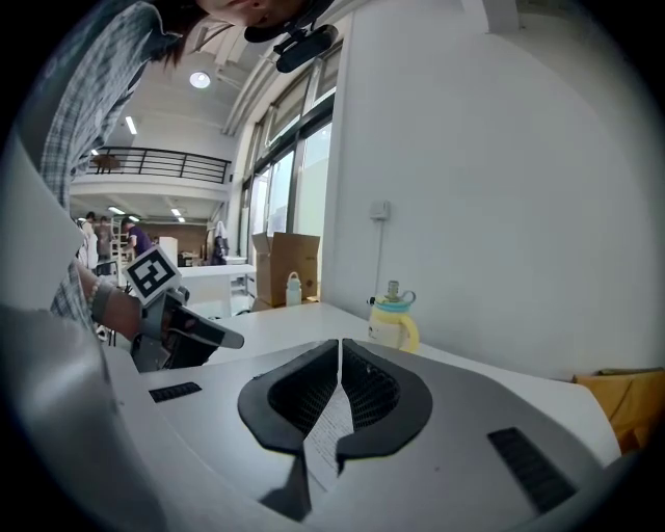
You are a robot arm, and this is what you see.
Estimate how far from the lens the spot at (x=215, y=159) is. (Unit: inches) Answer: 141.7 in
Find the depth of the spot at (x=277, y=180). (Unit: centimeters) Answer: 216.4 cm
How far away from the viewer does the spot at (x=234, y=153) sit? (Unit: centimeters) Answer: 381.1 cm
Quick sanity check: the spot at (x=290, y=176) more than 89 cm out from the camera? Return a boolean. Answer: True
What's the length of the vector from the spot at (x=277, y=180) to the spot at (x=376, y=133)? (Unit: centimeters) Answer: 195.3 cm
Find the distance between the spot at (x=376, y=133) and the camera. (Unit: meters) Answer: 0.680 m
